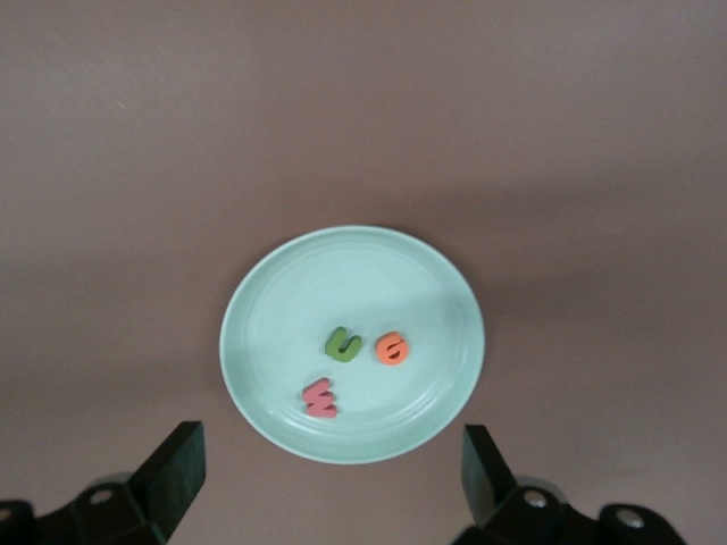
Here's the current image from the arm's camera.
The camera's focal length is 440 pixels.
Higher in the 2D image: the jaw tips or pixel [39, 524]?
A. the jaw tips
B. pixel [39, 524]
A. the jaw tips

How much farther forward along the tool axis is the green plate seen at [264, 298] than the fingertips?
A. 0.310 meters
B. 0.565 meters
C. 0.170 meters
C. 0.170 meters

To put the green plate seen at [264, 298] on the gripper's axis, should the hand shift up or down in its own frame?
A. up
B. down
A. up

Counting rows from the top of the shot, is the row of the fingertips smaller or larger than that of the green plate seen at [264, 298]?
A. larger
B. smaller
A. larger

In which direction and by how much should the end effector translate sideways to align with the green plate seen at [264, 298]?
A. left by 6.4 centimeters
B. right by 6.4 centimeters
A. left by 6.4 centimeters

